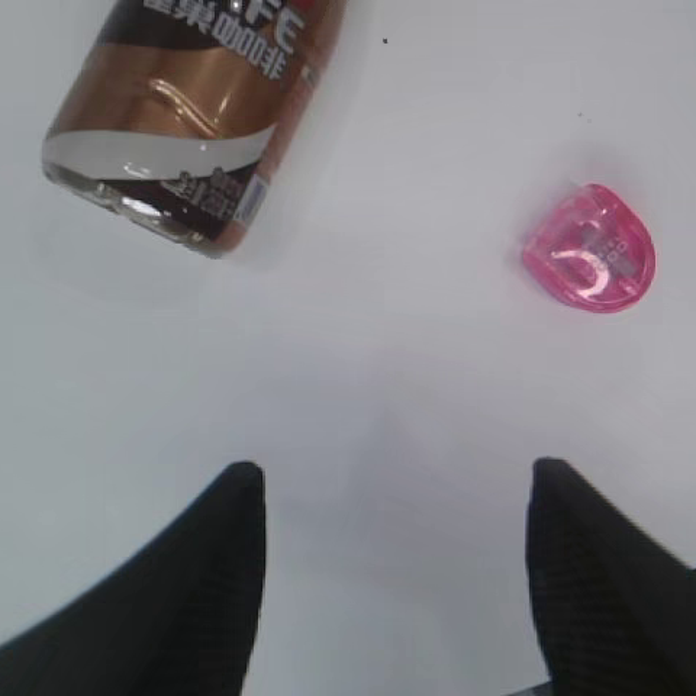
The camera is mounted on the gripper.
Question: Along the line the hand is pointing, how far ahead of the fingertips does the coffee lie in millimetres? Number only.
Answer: 84

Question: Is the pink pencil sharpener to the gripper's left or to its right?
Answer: right

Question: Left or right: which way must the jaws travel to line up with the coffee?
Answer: left

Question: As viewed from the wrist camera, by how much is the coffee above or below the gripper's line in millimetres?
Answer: 57 up

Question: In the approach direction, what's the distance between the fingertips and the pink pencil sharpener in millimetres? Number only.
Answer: 132

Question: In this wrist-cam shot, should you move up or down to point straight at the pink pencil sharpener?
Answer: up

